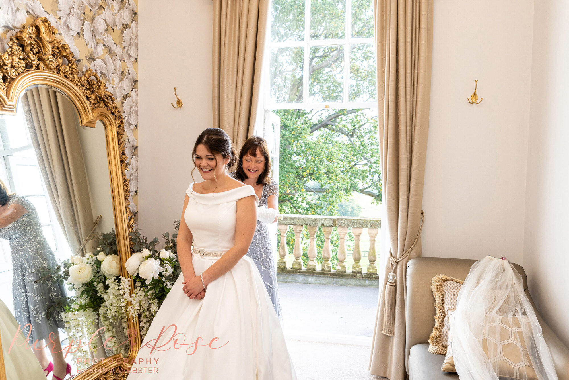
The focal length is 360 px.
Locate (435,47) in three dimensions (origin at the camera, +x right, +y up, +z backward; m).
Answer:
(1.05, 0.99, -2.51)

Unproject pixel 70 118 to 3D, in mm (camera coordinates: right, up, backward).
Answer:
(-1228, 410, -2066)

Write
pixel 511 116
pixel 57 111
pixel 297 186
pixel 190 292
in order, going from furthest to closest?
pixel 297 186 → pixel 511 116 → pixel 57 111 → pixel 190 292

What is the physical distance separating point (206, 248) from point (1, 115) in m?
1.14

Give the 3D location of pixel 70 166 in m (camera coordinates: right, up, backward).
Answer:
(-1.22, 0.13, -2.04)

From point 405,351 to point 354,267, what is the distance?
7.25ft

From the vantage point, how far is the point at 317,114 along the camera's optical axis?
629 cm

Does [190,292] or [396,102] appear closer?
[190,292]

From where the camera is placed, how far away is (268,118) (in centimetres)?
299

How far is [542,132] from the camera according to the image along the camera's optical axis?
2172mm

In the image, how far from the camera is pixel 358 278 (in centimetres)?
468

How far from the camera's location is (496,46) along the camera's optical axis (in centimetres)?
243

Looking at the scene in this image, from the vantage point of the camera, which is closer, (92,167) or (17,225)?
(17,225)

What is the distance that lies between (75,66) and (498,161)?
276cm

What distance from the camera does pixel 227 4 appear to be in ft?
8.86

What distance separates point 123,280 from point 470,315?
1965 millimetres

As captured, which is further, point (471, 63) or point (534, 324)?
point (471, 63)

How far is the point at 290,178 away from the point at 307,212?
67 centimetres

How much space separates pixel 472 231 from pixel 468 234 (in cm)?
4

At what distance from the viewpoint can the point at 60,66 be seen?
2.00 meters

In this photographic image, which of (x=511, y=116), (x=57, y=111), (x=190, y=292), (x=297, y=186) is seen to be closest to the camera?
(x=190, y=292)

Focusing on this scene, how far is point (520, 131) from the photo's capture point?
7.96 ft

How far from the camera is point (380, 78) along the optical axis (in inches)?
99.7
